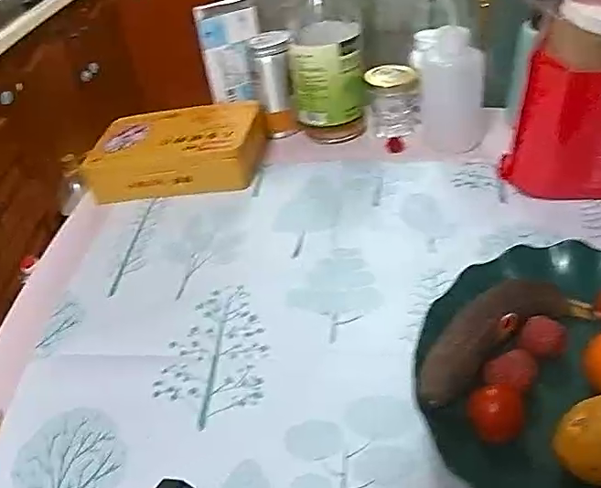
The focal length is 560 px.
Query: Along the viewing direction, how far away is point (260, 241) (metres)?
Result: 0.495 metres
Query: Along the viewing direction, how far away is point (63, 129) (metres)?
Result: 1.650 metres
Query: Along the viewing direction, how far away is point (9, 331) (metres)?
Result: 0.469 metres
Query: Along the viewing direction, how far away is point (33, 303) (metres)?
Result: 0.491 metres
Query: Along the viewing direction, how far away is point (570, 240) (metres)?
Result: 0.398 metres
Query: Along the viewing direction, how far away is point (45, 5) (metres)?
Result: 1.496 metres
